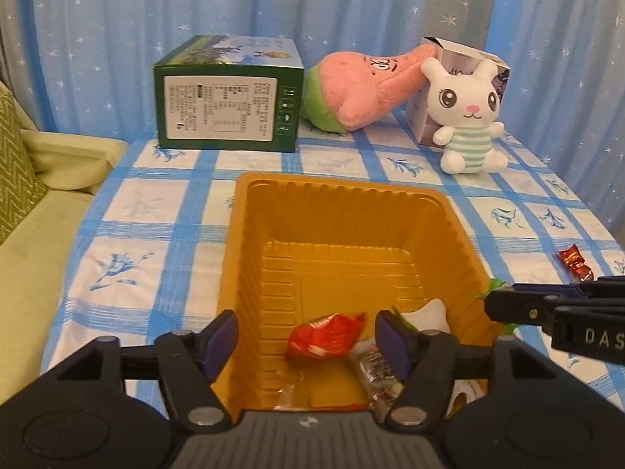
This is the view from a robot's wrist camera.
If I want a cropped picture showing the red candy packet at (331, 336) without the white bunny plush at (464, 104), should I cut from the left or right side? right
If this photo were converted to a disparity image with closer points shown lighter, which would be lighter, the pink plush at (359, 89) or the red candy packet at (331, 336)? the red candy packet
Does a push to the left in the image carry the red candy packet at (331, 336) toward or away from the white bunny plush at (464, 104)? away from
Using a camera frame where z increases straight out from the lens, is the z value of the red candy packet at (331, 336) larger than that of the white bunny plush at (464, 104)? no
